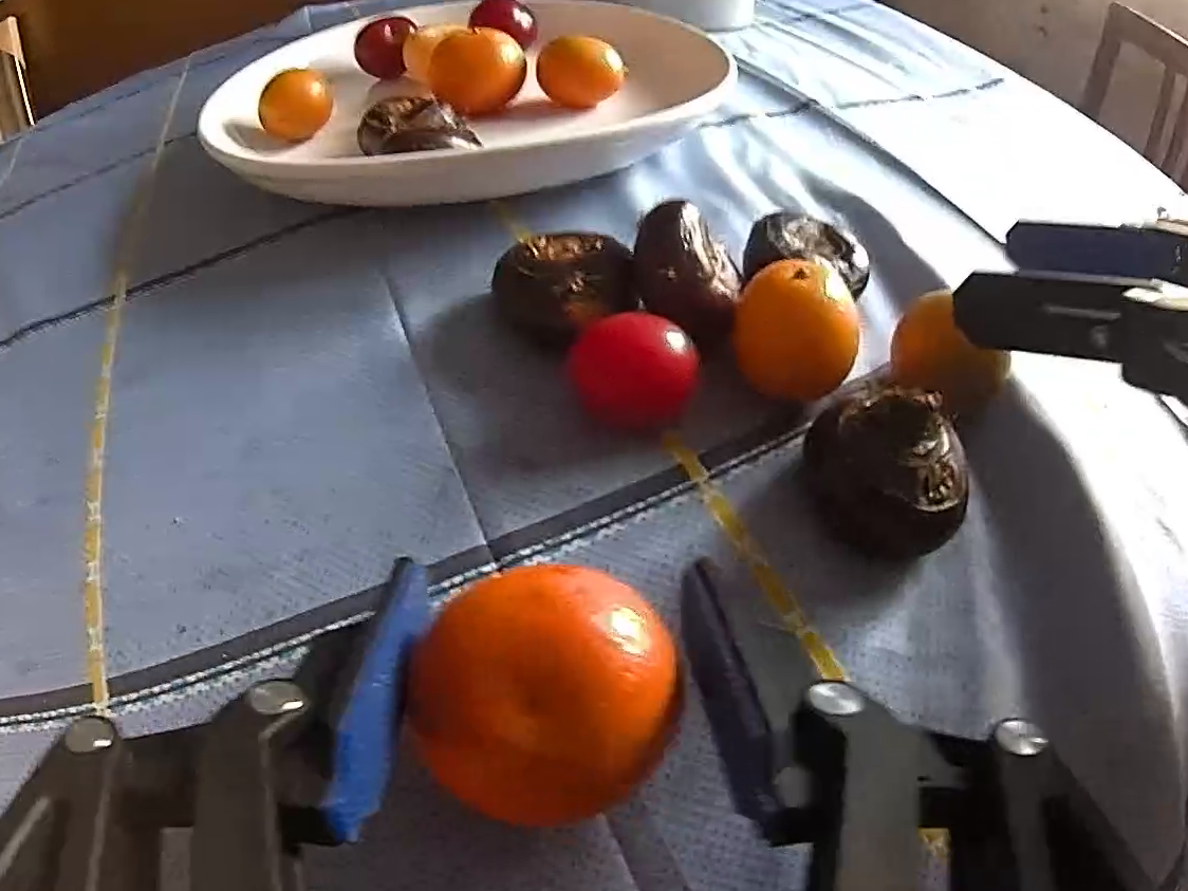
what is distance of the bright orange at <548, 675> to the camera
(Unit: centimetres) The camera is 8.7 cm from the bright orange at <548, 675>.
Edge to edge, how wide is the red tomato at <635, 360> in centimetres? roughly 3.1 cm
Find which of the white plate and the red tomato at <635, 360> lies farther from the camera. That would be the white plate.
